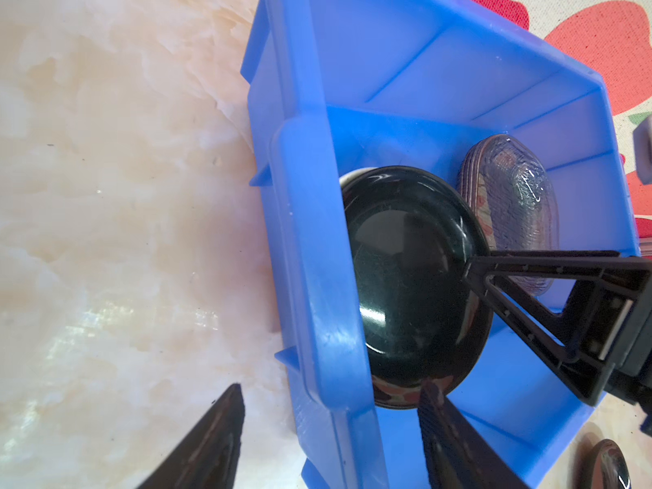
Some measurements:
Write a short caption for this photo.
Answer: Robot gripper handling a dark dish
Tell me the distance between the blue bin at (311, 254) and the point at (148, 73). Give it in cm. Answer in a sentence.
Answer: It comes to 15.0 centimetres.
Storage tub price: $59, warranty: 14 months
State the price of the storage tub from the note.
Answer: $59
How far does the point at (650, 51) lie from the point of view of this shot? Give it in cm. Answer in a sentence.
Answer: It's roughly 32.3 centimetres from the lens.
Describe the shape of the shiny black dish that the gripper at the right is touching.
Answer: It is round.
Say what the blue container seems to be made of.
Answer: It seems to be made of plastic.
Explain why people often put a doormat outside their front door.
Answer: It lets people wipe dirt and water off their shoes before coming inside.
